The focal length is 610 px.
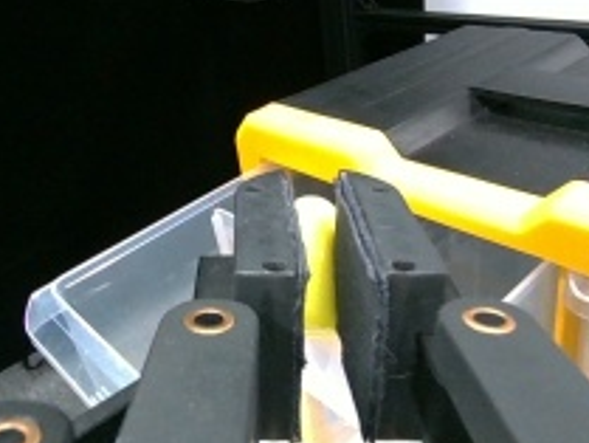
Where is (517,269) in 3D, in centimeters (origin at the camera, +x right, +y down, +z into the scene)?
(6.3, 1.3, 18.0)

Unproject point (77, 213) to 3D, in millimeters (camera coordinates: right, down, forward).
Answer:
(-469, -19, 1299)

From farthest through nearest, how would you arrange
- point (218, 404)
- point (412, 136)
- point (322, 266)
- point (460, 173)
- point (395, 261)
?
point (412, 136)
point (460, 173)
point (322, 266)
point (395, 261)
point (218, 404)

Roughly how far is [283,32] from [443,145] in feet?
4.298

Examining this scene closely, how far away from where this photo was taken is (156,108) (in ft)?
4.333

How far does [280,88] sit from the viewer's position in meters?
1.507

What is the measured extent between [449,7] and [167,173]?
0.810 m

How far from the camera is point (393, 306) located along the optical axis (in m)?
0.080

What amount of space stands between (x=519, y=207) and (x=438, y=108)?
0.069 meters

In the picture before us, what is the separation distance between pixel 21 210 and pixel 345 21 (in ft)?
2.693

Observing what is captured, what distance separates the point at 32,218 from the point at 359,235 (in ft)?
4.187

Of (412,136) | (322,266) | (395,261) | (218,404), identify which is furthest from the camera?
(412,136)

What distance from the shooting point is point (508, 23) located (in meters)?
1.158

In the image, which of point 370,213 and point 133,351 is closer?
point 370,213

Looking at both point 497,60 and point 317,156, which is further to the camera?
point 497,60

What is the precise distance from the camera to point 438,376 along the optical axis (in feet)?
0.238

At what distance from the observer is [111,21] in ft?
3.883

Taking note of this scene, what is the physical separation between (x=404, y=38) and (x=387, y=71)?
119.9 cm

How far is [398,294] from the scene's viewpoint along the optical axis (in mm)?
80

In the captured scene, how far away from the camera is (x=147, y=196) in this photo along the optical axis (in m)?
1.393

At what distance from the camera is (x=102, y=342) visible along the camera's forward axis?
0.171m

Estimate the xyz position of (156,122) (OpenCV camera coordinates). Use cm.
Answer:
(-30.7, -21.9, 133.3)

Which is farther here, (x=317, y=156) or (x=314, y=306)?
(x=317, y=156)
